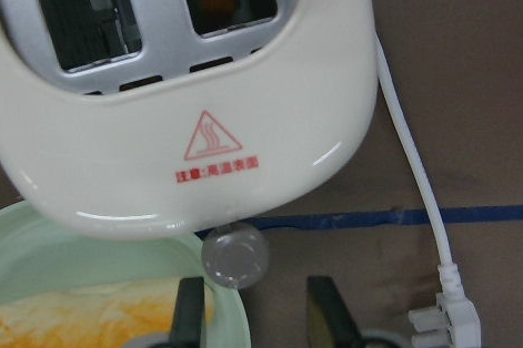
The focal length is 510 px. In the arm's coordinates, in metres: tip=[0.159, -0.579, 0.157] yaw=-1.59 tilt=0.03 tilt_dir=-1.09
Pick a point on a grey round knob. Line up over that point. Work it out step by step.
Grey round knob: pixel (234, 257)
Where the gripper would land: (250, 283)
Gap right in the image ≈ -0.005 m
Gap up in the image ≈ 0.010 m
Image right, in the arm's axes = (cos(yaw), sin(yaw)) = (cos(-1.59), sin(-1.59)) = (-0.019, -1.000)
Image up, in the arm's axes = (-sin(yaw), cos(yaw)) = (1.000, -0.019)
Move = gap right × image right + gap up × image up = -0.005 × (-0.019, -1.000) + 0.010 × (1.000, -0.019) = (0.010, 0.005) m
Goal = tip + move = (0.159, -0.579) + (0.010, 0.005) = (0.169, -0.574) m
Distance to move = √(0.010² + 0.005²) = 0.011 m
Lined up before the move (within 0.02 m)? 0.011 < 0.02, so yes
